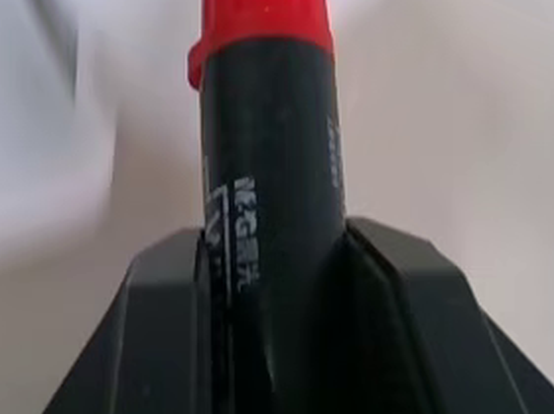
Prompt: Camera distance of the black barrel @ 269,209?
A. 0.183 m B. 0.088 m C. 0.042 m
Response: B

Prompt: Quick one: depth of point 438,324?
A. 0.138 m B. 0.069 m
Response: B

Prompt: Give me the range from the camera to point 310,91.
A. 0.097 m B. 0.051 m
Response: A

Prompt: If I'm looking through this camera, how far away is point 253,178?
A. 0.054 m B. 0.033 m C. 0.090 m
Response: C

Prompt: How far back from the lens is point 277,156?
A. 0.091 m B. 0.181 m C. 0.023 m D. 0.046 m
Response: A

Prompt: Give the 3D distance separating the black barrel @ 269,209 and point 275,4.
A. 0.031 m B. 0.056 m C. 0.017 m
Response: A

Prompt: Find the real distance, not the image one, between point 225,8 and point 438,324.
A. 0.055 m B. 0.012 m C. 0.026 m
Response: A

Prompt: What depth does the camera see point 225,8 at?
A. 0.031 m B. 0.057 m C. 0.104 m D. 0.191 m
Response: C

